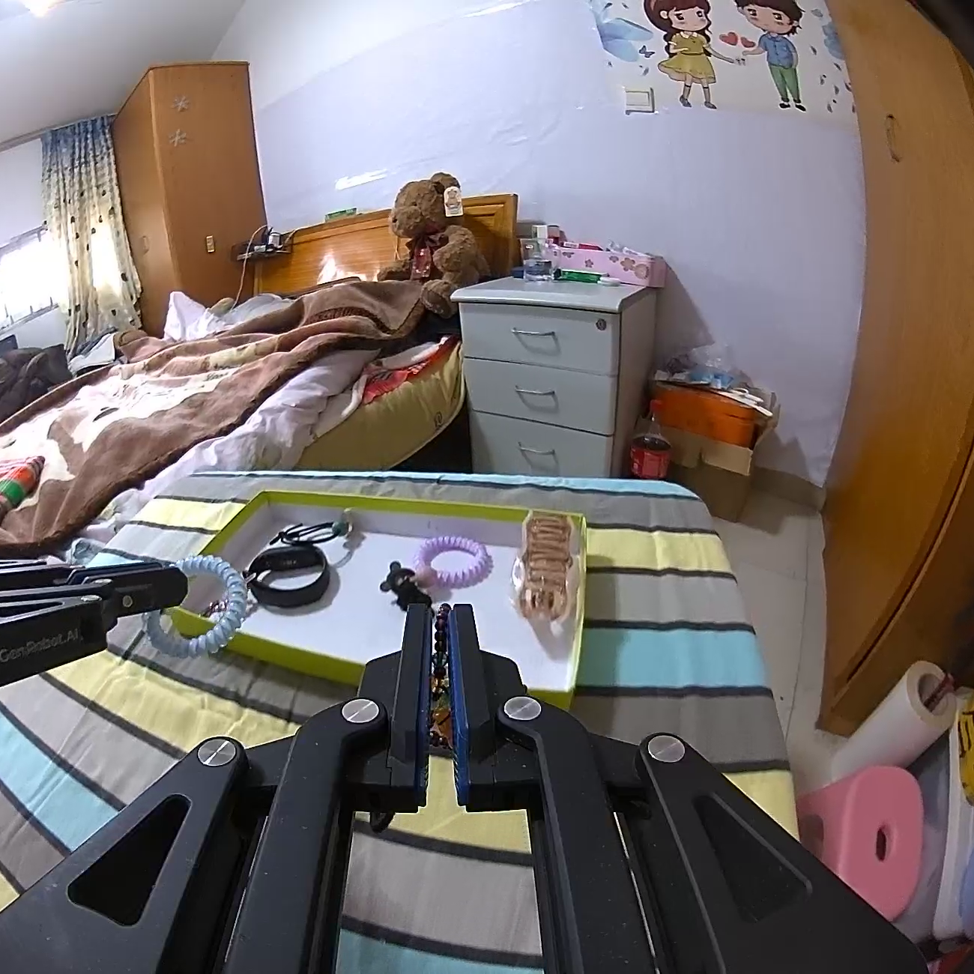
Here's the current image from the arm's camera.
Prompt: Lowering the maximum range of a depth filter until one of the teddy bear or the purple coil is dropped, which goes first?
Response: The teddy bear

Prompt: Does the purple coil fall short of being as far from the camera as the teddy bear?
Response: Yes

